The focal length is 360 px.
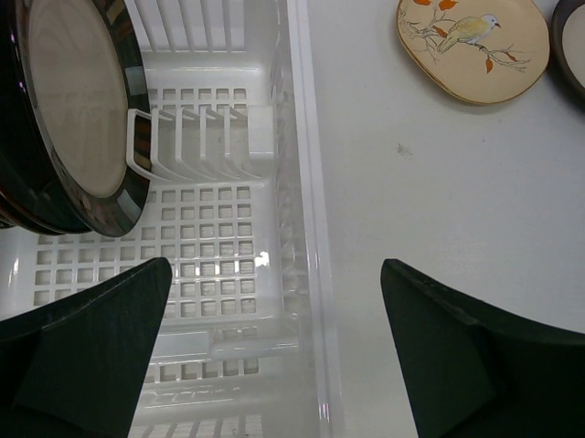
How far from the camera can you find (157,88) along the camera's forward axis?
402 mm

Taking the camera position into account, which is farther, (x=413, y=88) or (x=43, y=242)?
(x=413, y=88)

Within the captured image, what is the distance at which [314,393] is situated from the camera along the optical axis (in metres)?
0.227

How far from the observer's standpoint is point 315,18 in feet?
1.482

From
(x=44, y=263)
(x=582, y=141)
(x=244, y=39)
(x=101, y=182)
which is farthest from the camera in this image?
(x=582, y=141)

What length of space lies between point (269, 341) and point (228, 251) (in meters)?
0.128

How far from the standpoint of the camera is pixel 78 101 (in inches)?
10.60

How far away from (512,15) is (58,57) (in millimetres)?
531

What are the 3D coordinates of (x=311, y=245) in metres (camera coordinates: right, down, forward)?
(0.015, 0.014, 0.242)

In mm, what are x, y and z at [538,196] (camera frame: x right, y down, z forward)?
(303, -34, 428)

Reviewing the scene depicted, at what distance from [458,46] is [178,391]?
20.36 inches

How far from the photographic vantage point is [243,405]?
13.62 inches

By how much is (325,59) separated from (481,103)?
195mm

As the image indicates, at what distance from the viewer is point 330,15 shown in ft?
1.493

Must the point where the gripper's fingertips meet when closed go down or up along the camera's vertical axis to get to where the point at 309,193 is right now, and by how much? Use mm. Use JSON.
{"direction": "up", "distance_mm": 38}

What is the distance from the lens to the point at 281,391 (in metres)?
0.354

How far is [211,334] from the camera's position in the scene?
0.319 meters

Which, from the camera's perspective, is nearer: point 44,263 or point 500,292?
point 44,263

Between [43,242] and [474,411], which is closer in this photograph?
[474,411]

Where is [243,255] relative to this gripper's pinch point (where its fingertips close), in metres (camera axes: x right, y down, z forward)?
(-0.041, 0.015, 0.221)

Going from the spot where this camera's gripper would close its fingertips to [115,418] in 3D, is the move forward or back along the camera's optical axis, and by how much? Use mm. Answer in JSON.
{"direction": "back", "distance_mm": 46}

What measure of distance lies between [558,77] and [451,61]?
15.5cm

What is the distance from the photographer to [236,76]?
0.412 m

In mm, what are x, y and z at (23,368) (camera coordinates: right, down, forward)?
(-51, 28, 68)

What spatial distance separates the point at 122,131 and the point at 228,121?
0.367ft

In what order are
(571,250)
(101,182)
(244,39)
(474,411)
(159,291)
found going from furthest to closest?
(571,250) > (244,39) > (101,182) > (159,291) > (474,411)

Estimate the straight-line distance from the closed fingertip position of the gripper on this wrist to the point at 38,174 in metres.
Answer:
0.160
